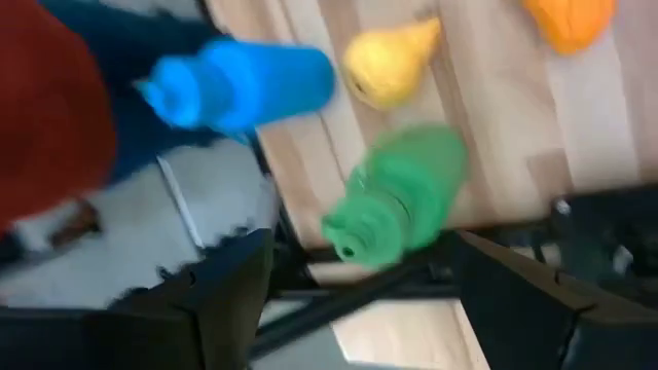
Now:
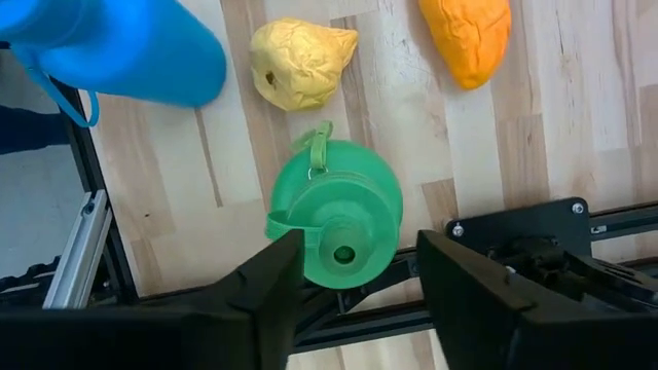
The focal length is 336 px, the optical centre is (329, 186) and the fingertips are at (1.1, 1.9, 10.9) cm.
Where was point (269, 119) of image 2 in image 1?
[373, 111]
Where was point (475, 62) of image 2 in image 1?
[568, 28]
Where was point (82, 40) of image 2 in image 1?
[225, 108]
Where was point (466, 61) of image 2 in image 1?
[557, 28]
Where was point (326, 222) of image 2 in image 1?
[350, 226]
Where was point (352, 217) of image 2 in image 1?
[367, 225]
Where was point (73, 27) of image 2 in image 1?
[218, 105]
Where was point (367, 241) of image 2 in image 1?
[375, 241]
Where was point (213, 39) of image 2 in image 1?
[317, 56]
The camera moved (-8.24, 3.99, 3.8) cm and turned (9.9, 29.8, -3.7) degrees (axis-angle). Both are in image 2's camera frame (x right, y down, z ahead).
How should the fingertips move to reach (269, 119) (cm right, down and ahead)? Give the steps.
Match in image 1: (373, 111)
Lens distortion: small
With the camera's turn undone = (373, 111) rotated by (-9.9, -29.8, 3.7) degrees = (195, 166)
Disparity in x = 195 − 269 = -74 px
Pixels from centre = 195 − 329 = -134 px
Depth = (focal length × move right − pixels from centre × move ahead) / disparity = (336 × (-8.24) − (-134) × 3.8) / (-74) = (-2768.64 − (-509.2)) / (-74) = -2259.44 / (-74) = 30.5 cm
Right of the camera = (x − centre x) × depth / focal length = (269 − 329) × 30.5 / 336 = -5.4 cm
Down from the camera = (y − centre y) × depth / focal length = (119 − 186) × 30.5 / 336 = -6.1 cm
Offset = (right, down, depth) − fingertips = (-5.4, -6.1, 30.5) − (1.1, 1.9, 10.9) = (-6.5, -8.0, 19.6) cm
Between the fingers? no
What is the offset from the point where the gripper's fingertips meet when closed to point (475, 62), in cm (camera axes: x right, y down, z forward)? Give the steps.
Match in image 1: (568, 28)
Lens distortion: small
With the camera's turn undone = (568, 28) rotated by (-9.9, -29.8, 3.7) degrees = (362, 123)
Disparity in x = 362 − 475 = -113 px
Pixels from centre = 362 − 329 = 33 px
Depth = (focal length × move right − pixels from centre × move ahead) / disparity = (336 × (-8.24) − 33 × 3.8) / (-113) = (-2768.64 − 125.4) / (-113) = -2894.04 / (-113) = 25.6 cm
Right of the camera ≈ 11.3 cm
Down from the camera ≈ -9.6 cm
Offset = (right, down, depth) − fingertips = (11.3, -9.6, 25.6) − (1.1, 1.9, 10.9) = (10.2, -11.5, 14.7) cm
Between the fingers? no
